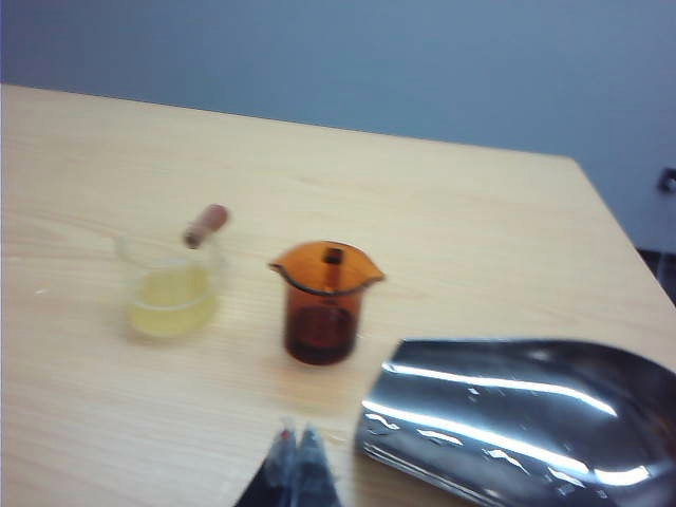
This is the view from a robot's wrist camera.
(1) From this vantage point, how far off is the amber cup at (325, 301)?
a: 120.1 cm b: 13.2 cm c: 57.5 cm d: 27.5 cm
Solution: d
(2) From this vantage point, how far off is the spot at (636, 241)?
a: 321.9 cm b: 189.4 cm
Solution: b
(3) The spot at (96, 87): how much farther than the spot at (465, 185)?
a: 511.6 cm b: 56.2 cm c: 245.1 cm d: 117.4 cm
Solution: d
